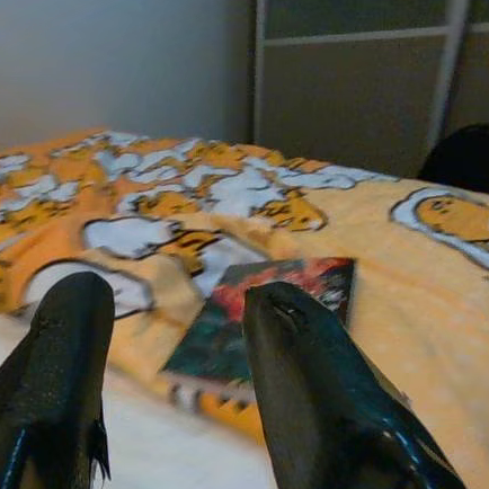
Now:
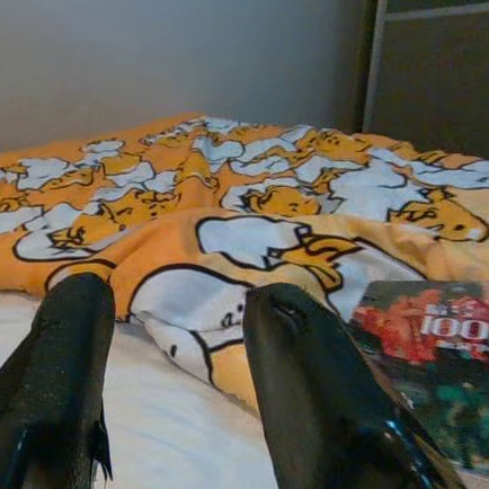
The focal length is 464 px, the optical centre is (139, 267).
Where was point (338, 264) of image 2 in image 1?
[202, 252]
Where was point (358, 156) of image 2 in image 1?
[236, 163]
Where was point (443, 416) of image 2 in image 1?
hidden
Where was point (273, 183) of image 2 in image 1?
[162, 189]
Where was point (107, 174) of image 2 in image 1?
[12, 186]
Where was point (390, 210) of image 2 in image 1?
[254, 208]
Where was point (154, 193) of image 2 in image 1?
[56, 202]
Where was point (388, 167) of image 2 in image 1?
[258, 172]
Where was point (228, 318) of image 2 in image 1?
hidden
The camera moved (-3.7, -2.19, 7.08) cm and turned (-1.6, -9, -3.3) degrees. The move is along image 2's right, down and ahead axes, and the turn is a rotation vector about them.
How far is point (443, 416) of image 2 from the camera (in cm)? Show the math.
Match in image 1: hidden, so can't triangulate
Estimated depth ~ 29.2 cm
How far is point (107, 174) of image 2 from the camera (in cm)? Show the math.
Match in image 1: (12, 186)
Lens distortion: small
Corrected for the turn = (12, 186) rotated by (1.6, 9, 3.3) degrees = (92, 170)
Disparity in x = 92 - 107 = -15 px
Pixels from centre = 92 - 139 = -47 px
Depth = (focal length * move right - pixels from centre * move ahead) / disparity = (464 * (-3.7) - (-47) * 7.08) / (-15) = (-1716.8 - (-332.76)) / (-15) = -1384.04 / (-15) = 92.3 cm
